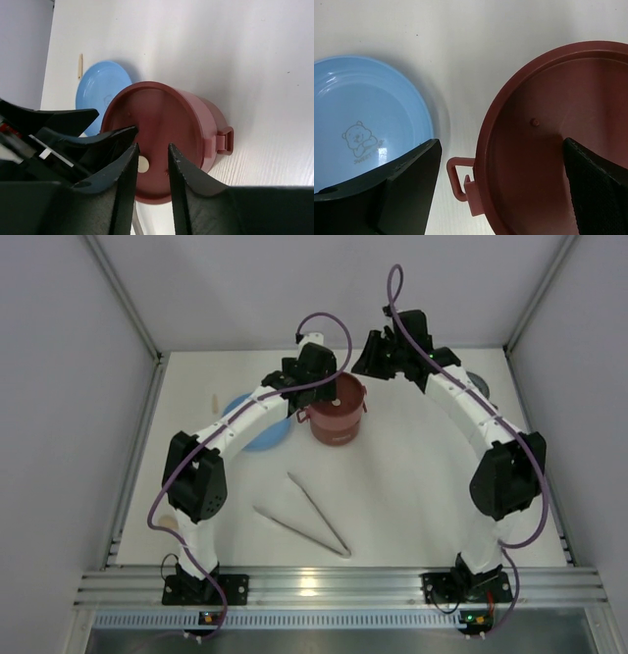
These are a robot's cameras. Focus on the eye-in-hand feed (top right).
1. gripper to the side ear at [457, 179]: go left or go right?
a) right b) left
b)
